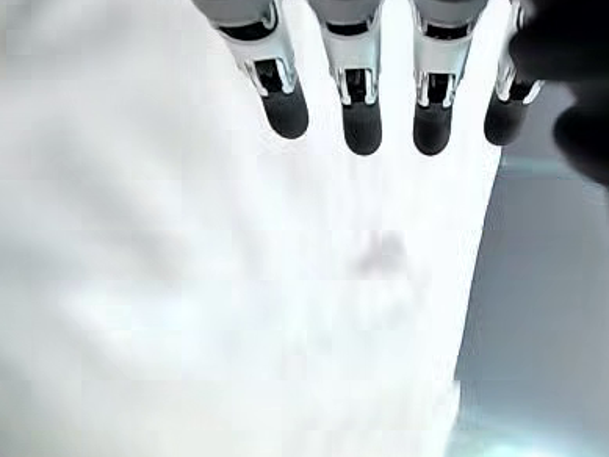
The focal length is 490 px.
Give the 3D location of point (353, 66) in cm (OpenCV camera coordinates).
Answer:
(1.5, -4.9, 14.9)

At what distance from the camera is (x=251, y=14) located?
0.349ft

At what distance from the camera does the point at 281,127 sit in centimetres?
16.6

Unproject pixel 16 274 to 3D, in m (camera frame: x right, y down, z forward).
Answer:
(-0.093, 0.015, 0.181)

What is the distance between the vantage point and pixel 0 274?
6.98 inches

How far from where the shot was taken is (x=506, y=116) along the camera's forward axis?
0.517ft

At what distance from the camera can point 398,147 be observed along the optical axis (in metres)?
0.481

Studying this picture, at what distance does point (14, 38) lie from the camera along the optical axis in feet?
0.551

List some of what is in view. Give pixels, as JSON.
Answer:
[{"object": "white cloth", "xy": [116, 301]}]

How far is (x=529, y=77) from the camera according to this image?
6.4 cm

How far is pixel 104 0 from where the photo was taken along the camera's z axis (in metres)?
0.189
